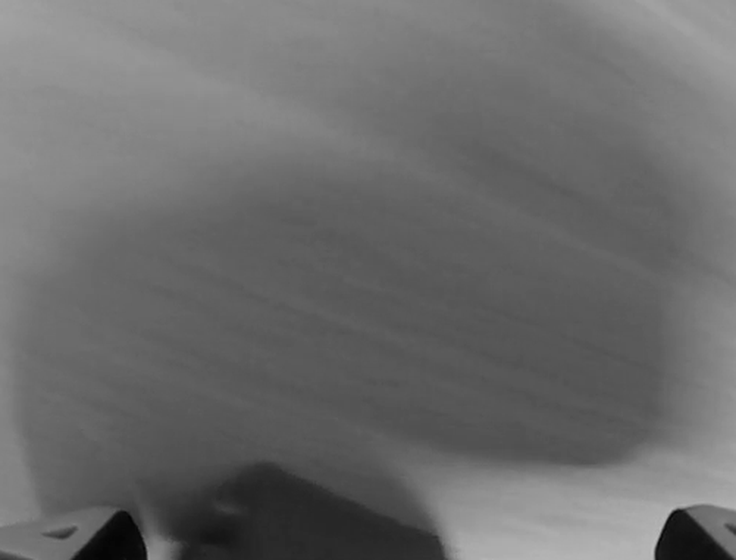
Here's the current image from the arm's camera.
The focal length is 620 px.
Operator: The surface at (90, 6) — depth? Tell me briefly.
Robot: 0.074 m or so.
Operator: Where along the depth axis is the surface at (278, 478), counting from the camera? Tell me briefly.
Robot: Maybe 0.093 m.
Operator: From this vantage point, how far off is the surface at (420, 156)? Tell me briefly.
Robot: About 0.085 m.
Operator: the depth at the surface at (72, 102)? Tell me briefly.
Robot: Looks like 0.078 m.
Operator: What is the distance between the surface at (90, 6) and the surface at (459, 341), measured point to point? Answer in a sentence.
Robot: It comes to 0.074 m.
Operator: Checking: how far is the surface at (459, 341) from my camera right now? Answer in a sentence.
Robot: It's about 0.093 m away.
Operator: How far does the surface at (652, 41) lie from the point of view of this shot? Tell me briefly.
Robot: Close to 0.084 m.
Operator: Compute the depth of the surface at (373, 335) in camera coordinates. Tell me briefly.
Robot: Looks like 0.091 m.
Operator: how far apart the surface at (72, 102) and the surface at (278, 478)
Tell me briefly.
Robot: roughly 0.064 m
